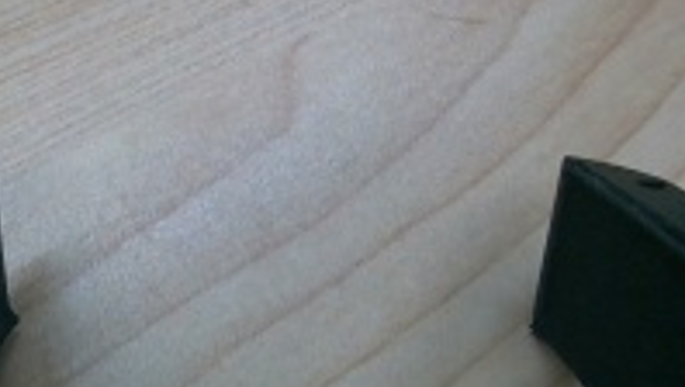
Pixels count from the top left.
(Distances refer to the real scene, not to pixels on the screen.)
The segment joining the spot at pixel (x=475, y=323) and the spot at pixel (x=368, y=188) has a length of 1 inch.
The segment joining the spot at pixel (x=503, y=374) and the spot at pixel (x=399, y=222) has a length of 1 inch.
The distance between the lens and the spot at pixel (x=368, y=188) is 5 inches.
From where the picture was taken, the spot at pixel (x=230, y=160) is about 4 inches away.
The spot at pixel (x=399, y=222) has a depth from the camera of 4 inches.
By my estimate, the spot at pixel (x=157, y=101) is 5 inches from the camera.
